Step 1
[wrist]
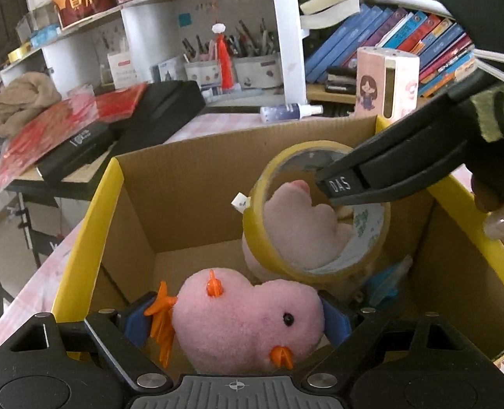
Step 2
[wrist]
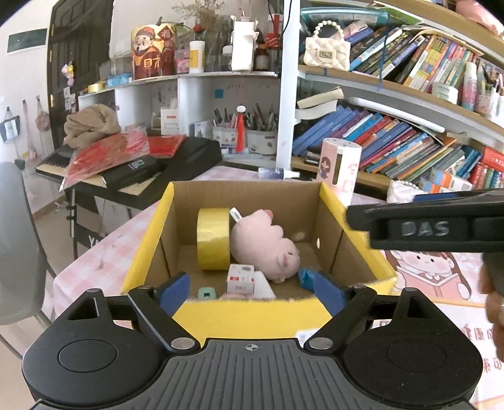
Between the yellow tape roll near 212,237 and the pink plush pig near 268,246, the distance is 73 mm.
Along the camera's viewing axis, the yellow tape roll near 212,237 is 298 mm out.
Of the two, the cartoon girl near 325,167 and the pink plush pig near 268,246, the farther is the cartoon girl.
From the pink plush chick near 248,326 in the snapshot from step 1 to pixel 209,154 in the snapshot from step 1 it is 159 mm.
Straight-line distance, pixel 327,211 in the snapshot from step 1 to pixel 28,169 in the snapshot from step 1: 634 mm.
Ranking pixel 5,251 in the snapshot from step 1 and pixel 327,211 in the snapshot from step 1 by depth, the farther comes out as pixel 5,251 in the snapshot from step 1.
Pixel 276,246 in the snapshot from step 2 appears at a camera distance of 310 mm.
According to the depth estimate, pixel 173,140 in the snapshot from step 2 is 744 mm from the camera.
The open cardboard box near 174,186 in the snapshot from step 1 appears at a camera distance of 245 mm.
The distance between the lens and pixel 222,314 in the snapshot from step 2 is 169 mm.
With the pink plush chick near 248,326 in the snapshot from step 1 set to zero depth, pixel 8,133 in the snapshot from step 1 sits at 562 mm.
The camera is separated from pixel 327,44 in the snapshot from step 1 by 524 mm.
